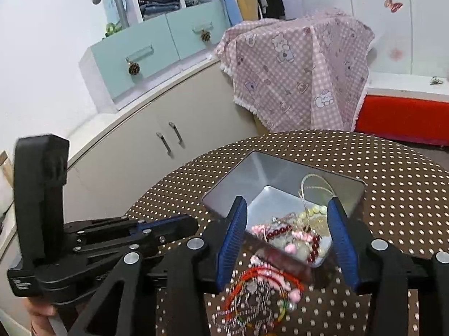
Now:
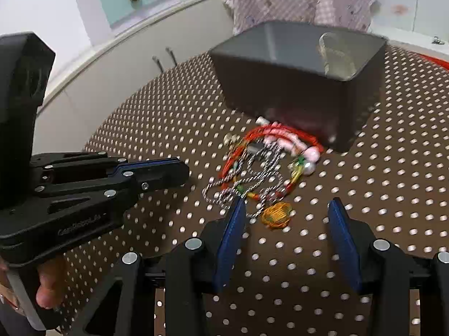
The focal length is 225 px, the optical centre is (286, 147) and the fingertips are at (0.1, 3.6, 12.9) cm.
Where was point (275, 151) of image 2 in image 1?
[267, 288]
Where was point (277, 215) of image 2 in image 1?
out of view
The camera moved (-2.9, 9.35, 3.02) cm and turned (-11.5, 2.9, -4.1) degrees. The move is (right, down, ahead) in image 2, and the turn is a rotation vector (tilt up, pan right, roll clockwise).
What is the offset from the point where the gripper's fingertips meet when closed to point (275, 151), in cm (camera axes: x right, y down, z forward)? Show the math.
Match in image 1: (267, 288)
Lens distortion: too large to triangulate
Estimated depth ≈ 17.9 cm
Right of the camera = (x − centre x) × depth ÷ focal length = (275 − 286) × 17.9 ÷ 225 = -0.9 cm
Down from the camera = (y − centre y) × depth ÷ focal length = (151 − 147) × 17.9 ÷ 225 = 0.3 cm
Offset = (right, down, depth) − fingertips = (-0.9, 0.3, 17.9) − (0.1, 3.6, 12.9) = (-1.0, -3.3, 5.0) cm
Between the fingers? no
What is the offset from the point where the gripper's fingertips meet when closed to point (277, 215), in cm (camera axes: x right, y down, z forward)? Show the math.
Match in image 1: out of view, so can't triangulate
Estimated depth ≈ 13.5 cm
Right of the camera = (x − centre x) × depth ÷ focal length = (277 − 286) × 13.5 ÷ 225 = -0.5 cm
Down from the camera = (y − centre y) × depth ÷ focal length = (215 − 147) × 13.5 ÷ 225 = 4.1 cm
Offset = (right, down, depth) − fingertips = (-0.5, 4.1, 13.5) − (0.1, 3.6, 12.9) = (-0.6, 0.5, 0.6) cm
Between the fingers? yes
